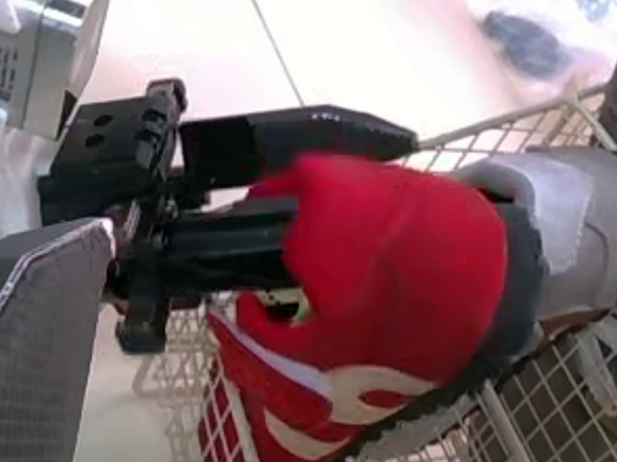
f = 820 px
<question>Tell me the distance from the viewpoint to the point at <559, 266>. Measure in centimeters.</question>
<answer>About 24 cm.</answer>
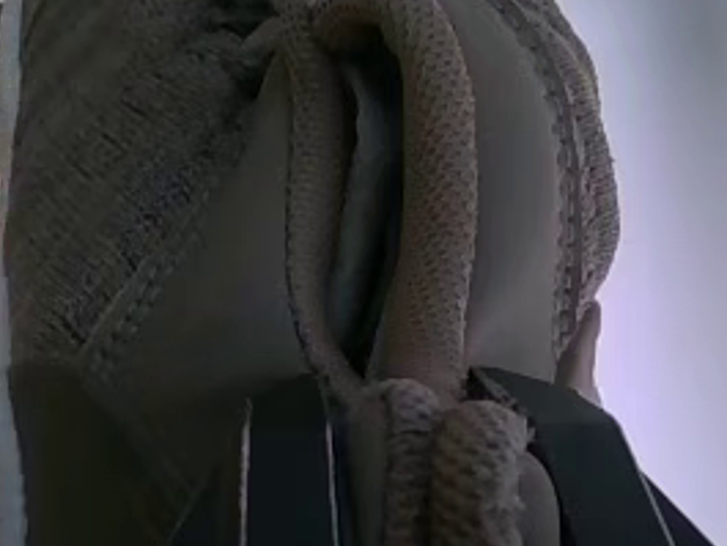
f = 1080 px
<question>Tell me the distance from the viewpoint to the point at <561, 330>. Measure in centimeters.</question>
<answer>About 11 cm.</answer>
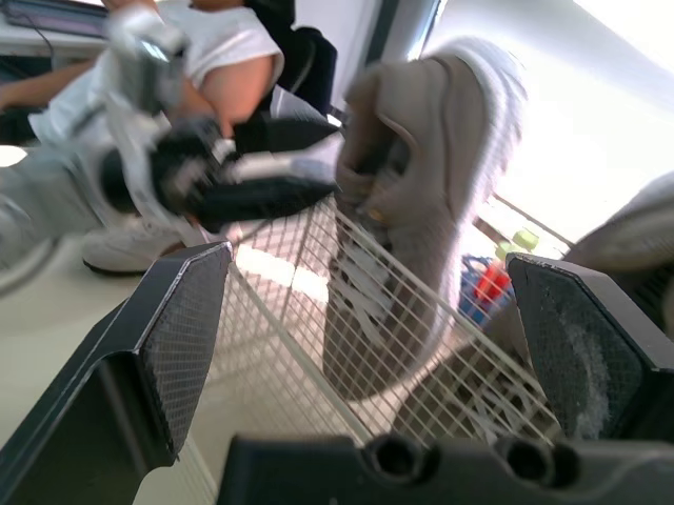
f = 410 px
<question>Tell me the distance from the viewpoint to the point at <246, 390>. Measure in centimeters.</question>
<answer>About 37 cm.</answer>
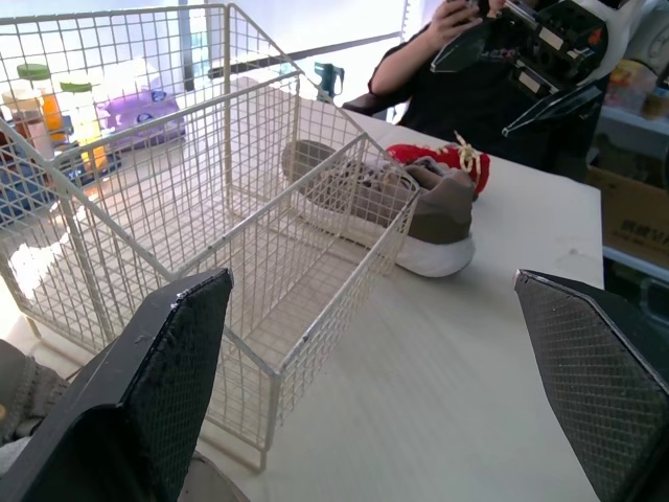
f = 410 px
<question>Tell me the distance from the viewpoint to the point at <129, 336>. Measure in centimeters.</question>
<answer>About 7 cm.</answer>
